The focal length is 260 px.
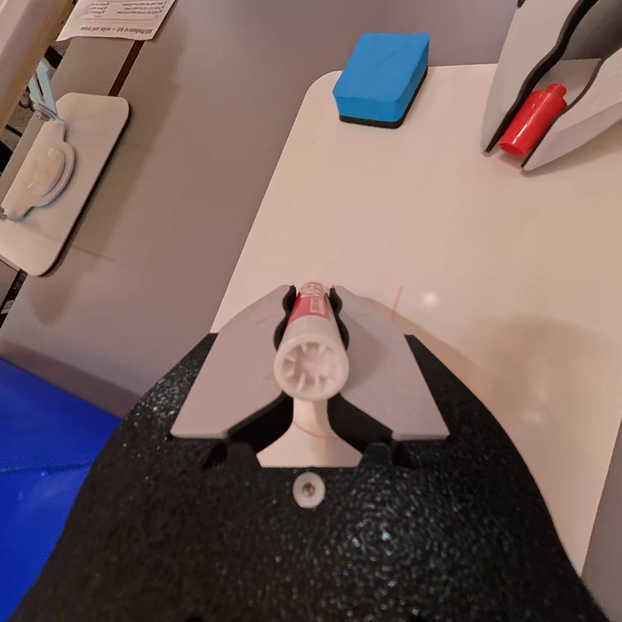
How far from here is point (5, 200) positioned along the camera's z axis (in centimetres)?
34.5

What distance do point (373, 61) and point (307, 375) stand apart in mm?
218

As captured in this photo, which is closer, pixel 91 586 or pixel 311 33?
pixel 91 586

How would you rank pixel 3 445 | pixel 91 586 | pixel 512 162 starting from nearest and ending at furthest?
1. pixel 91 586
2. pixel 3 445
3. pixel 512 162

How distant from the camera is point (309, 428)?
16.2 cm

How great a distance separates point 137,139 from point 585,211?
0.39m

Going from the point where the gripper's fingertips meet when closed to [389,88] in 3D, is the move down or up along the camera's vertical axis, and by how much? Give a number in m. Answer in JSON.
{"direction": "up", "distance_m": 0.131}

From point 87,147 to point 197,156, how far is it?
0.556ft

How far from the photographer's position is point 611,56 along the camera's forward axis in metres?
0.11

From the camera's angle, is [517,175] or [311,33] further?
[311,33]

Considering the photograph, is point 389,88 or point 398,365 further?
point 389,88

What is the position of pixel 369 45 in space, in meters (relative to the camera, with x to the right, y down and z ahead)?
(0.040, -0.182, 0.178)

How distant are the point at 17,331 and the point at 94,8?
1.552 ft

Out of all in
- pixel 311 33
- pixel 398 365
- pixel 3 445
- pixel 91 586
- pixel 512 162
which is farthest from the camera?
pixel 311 33

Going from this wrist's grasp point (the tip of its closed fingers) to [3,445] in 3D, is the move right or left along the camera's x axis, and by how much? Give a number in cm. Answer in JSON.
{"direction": "left", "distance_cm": 15.3}

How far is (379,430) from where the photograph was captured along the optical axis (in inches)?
2.53

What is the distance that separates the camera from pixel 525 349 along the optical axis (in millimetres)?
135

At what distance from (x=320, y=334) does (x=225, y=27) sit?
1.242ft

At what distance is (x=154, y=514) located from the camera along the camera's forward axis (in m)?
0.05

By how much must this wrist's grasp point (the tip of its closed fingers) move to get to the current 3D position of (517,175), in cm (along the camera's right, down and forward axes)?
(12.0, -6.8, 0.9)

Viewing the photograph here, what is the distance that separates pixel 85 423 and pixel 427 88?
1.100 ft

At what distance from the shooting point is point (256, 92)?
0.24m

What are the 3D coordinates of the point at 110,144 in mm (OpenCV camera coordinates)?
(-224, -186, 292)

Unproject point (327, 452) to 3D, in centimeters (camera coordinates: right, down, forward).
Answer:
(1.0, 8.4, 15.6)

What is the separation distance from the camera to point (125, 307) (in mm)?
239

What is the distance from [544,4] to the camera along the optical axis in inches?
4.51

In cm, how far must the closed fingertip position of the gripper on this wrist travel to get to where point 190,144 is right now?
22.1
